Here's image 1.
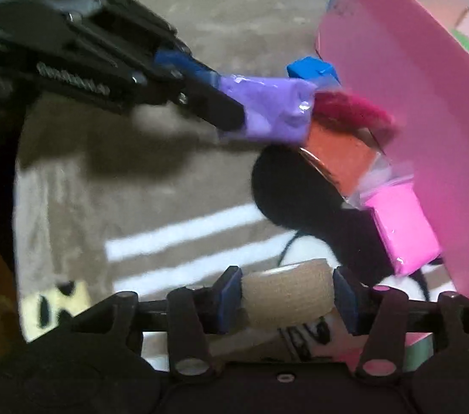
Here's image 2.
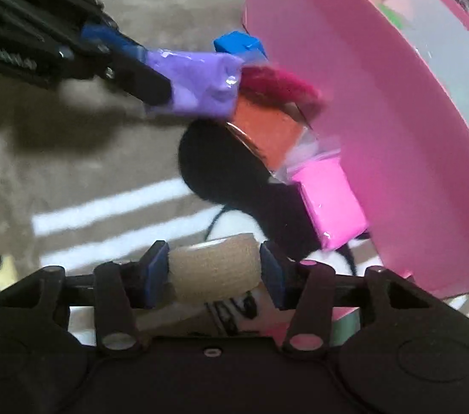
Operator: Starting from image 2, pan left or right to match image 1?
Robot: Left
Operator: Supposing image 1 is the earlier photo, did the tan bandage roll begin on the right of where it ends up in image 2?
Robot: Yes
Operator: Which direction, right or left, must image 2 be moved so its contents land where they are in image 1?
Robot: Right
